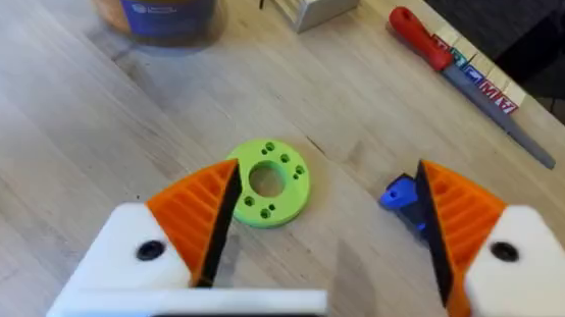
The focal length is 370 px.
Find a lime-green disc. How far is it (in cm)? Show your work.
Location: (264, 212)
Edges: (265, 140), (276, 226)
Apparent size = sqrt((276 - 265)^2 + (226 - 140)^2) = 87 px
Real size ≈ 8.7 cm
Depth = focal length * real size / apparent size = 370 * 8.7 / 87 = 37.0 cm
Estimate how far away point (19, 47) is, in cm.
36.0
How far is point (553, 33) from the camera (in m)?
1.278
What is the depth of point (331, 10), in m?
0.479
